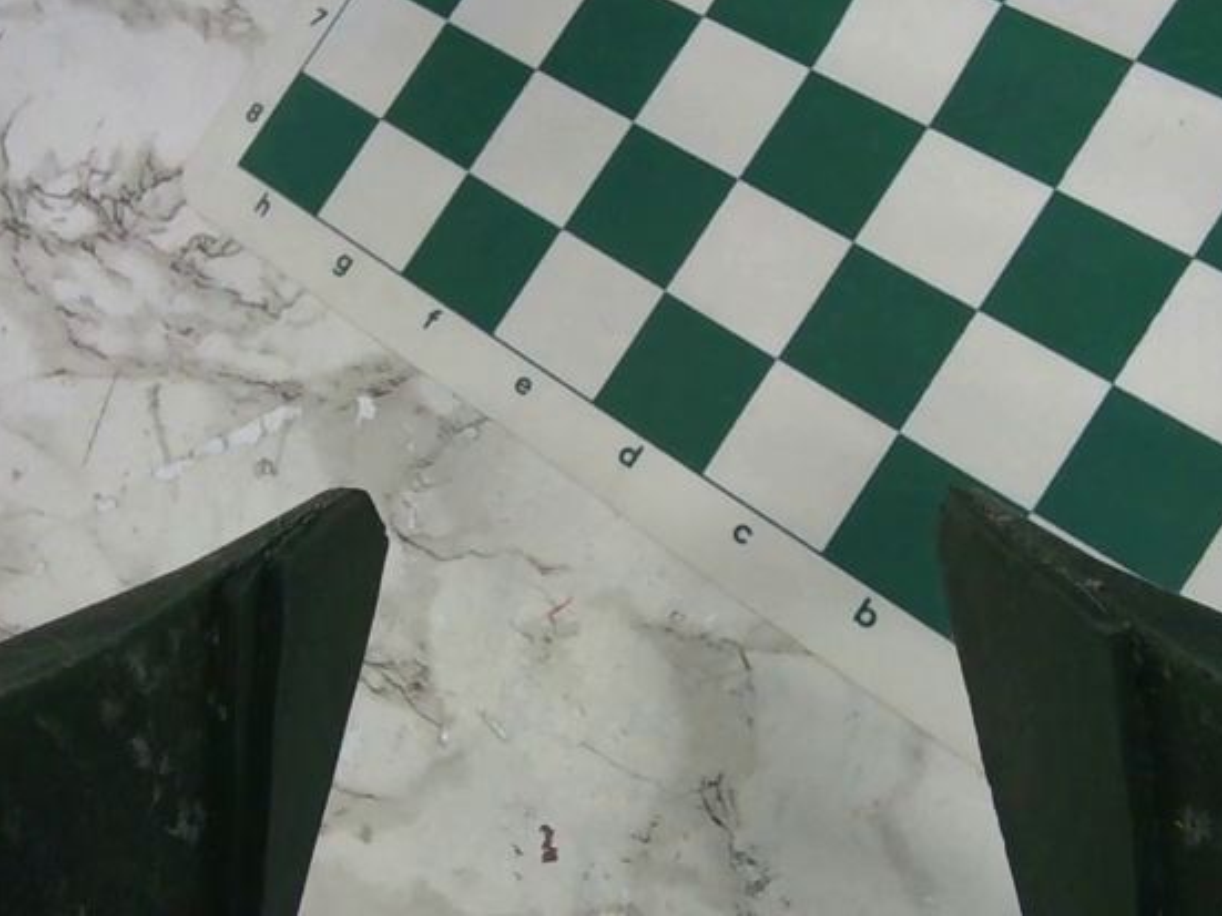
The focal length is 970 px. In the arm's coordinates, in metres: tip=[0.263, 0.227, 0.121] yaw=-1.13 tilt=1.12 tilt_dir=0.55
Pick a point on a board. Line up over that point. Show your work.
Board: at (874, 178)
Spot straight below the gripper: (768, 555)
Gap right in the picture ~ 0.033 m
Gap up in the picture ~ 0.098 m
Picture right, in the arm's axes = (cos(yaw), sin(yaw)) = (cos(-1.13), sin(-1.13)) = (0.427, -0.904)
Picture up, in the arm's axes = (-sin(yaw), cos(yaw)) = (0.904, 0.427)
Move = gap right * picture right + gap up * picture up = 0.033 * (0.427, -0.904) + 0.098 * (0.904, 0.427) = (0.103, 0.012) m
Target = tip + move = (0.263, 0.227) + (0.103, 0.012) = (0.366, 0.239) m
Length of the move = sqrt(0.103**2 + 0.012**2) = 0.104 m
Lined up before the move (within 0.02 m)? 0.104 >= 0.02, so no
